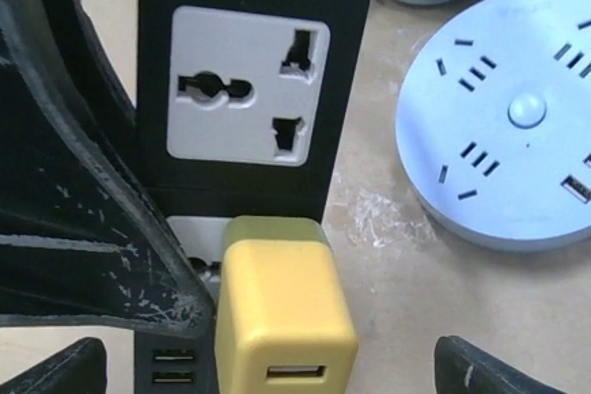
<question>hey, in this photo is the round outlet on the left or right side of the yellow plug?</question>
<answer>right</answer>
<question>Compared with the yellow plug, is the round outlet closer to the camera or farther from it?</question>
<answer>farther</answer>
<question>To get to the yellow plug, what vertical direction in the photo does the round outlet need to move in?</question>
<answer>down</answer>
